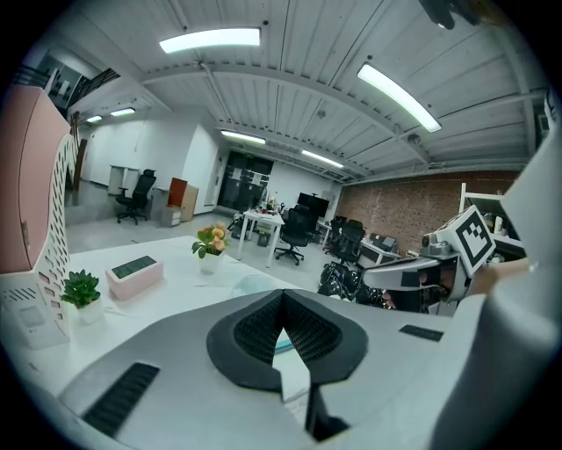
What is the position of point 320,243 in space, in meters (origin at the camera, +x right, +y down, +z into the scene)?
(1.378, 0.706, 4.686)

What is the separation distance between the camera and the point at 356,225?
2.698 metres

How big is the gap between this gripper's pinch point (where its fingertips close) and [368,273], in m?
0.117

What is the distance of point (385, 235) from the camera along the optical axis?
2.678 metres

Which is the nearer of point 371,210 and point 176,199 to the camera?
point 176,199

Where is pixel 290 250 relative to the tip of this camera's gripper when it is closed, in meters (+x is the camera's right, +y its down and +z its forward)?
(0.156, 0.466, 2.545)

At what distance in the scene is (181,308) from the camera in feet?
0.696

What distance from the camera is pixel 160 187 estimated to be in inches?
85.43

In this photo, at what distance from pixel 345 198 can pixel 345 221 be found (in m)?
1.742

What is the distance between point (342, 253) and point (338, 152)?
2816mm

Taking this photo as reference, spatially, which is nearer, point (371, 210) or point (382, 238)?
point (382, 238)

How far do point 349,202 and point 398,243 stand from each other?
2.593 metres

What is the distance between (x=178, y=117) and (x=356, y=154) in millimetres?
4641

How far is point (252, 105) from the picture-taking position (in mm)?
2246

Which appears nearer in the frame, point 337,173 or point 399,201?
point 399,201

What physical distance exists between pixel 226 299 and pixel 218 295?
2.3 cm

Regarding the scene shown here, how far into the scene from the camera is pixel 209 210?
14.600ft

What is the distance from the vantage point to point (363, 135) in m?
2.246

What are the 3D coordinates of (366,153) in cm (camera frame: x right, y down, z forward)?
(217.0, -183.2, 283.2)

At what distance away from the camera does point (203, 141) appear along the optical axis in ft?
9.267

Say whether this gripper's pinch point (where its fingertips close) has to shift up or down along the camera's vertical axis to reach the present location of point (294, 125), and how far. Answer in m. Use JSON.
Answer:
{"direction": "up", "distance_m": 2.406}

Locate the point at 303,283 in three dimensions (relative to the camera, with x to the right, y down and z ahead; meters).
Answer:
(0.315, 0.877, 1.859)

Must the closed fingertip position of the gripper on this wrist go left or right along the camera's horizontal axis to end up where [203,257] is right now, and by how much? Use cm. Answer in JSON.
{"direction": "left", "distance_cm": 22.6}

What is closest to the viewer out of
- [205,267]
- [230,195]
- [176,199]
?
[205,267]

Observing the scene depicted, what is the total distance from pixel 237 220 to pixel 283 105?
2.668 metres

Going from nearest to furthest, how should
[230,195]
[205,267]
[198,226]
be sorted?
[205,267]
[198,226]
[230,195]

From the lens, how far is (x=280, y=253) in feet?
8.831
